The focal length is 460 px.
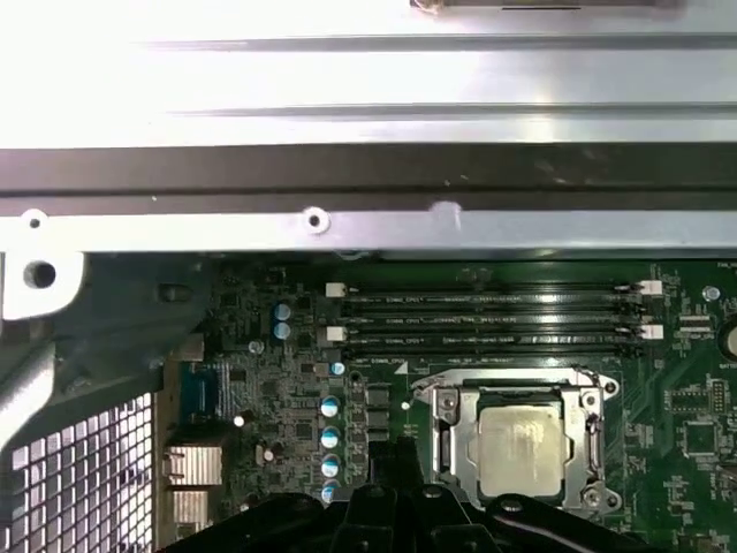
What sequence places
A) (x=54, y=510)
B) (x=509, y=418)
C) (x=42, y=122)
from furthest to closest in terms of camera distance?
1. (x=42, y=122)
2. (x=509, y=418)
3. (x=54, y=510)

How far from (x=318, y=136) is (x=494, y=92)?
10.2 centimetres

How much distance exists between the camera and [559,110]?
256 mm

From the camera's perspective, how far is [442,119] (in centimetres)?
25.8

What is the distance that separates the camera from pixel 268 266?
0.750 feet

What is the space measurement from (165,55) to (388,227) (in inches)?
9.55

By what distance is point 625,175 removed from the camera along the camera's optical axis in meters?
0.08

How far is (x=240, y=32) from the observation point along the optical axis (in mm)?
255

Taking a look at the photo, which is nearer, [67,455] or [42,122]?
[67,455]

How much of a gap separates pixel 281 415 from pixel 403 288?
8.7 cm

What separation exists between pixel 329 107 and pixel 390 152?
19.6cm

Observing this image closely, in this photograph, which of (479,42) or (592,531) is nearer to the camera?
(592,531)

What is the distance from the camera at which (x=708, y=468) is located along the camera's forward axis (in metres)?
0.22

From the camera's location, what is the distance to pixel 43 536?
0.414ft

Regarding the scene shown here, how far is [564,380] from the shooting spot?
0.22 metres

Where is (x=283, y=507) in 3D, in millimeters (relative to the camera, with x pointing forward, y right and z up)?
(103, -19, -51)

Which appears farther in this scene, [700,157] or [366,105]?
[366,105]

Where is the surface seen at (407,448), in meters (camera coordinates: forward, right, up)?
(0.146, 0.013, -0.054)

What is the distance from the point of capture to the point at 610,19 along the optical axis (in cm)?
25.3

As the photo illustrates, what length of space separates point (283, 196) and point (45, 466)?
11.2 cm

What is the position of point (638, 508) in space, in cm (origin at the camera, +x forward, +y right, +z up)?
(22.3, 13.5, -11.2)

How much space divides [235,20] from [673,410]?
311 mm

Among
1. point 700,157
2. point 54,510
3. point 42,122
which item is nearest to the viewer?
point 700,157
